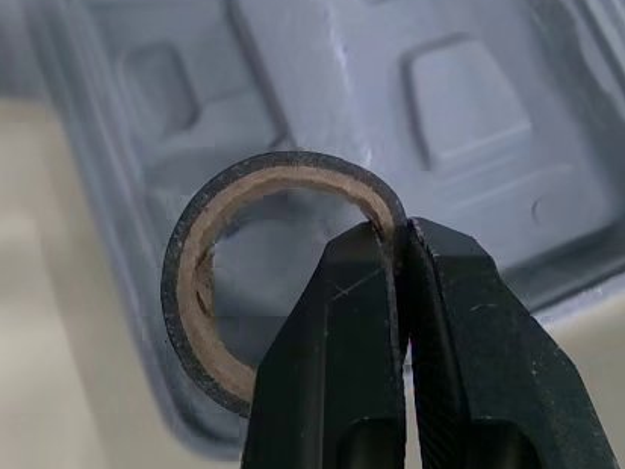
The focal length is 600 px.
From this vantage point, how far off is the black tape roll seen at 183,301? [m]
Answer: Approximately 0.091 meters.
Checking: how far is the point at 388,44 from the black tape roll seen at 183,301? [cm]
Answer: Approximately 8.3 centimeters.
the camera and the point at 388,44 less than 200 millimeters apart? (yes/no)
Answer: Yes.
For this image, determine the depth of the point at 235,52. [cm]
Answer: Approximately 13.7 centimeters.
